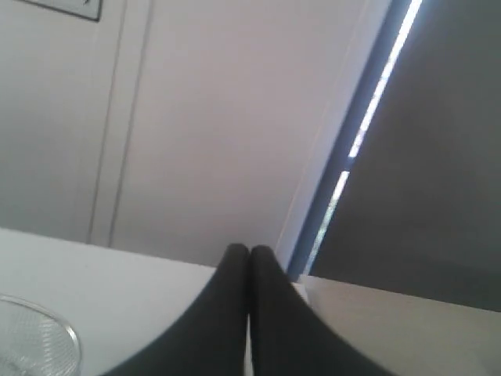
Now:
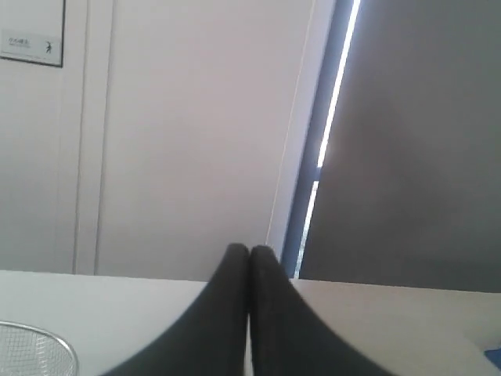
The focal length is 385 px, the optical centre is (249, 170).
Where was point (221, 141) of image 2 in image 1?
[251, 119]
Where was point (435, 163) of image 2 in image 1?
[476, 169]
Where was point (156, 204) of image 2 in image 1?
[177, 175]
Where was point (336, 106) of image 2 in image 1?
[379, 97]
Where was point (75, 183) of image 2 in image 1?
[98, 145]
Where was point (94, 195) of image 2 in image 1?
[116, 159]
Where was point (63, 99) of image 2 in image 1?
[92, 58]
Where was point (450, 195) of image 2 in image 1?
[486, 204]
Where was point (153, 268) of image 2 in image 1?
[168, 237]
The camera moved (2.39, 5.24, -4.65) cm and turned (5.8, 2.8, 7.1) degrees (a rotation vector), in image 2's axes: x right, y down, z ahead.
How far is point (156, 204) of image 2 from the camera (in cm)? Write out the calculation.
Match in image 1: (177, 175)
Lens distortion: small
Without the rotation = (177, 175) rotated by (-5.8, -2.8, -7.1) degrees = (160, 225)
Shift in y = 225 - 204 = 21 px
Pixels from centre = 225 - 170 = 55 px
Depth = (focal length × move down - pixels from centre × move ahead) / shift = (385 × 5.24 - 55 × (-4.65)) / 21 = (2017.4 - (-255.75)) / 21 = 2273.15 / 21 = 108.2 cm
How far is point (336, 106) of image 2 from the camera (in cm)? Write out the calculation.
Match in image 1: (379, 97)
Lens distortion: small
Without the rotation = (379, 97) rotated by (-5.8, -2.8, -7.1) degrees = (349, 124)
Shift in y = 124 - 106 = 18 px
Pixels from centre = 124 - 170 = -46 px
Depth = (focal length × move down - pixels from centre × move ahead) / shift = (385 × 5.24 - (-46) × (-4.65)) / 18 = (2017.4 - 213.9) / 18 = 1803.5 / 18 = 100.2 cm
